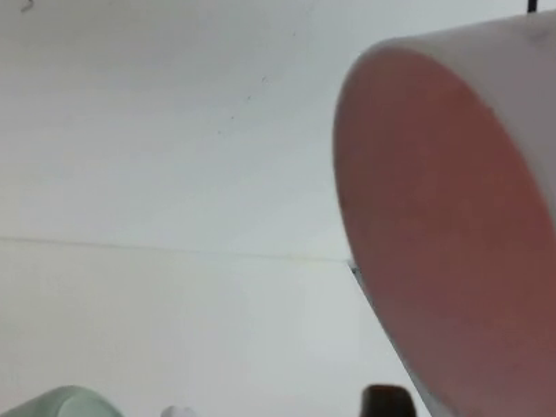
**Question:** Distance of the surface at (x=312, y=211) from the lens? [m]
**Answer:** Its depth is about 0.874m.

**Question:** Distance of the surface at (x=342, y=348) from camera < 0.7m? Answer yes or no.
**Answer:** no

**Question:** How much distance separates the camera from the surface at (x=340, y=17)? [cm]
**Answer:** 56.1cm from the camera.

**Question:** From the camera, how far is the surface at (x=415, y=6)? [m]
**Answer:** Maybe 0.583m.

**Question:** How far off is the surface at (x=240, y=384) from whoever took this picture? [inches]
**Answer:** Estimated at 31.3in.

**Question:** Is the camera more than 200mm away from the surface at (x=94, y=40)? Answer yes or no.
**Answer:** yes

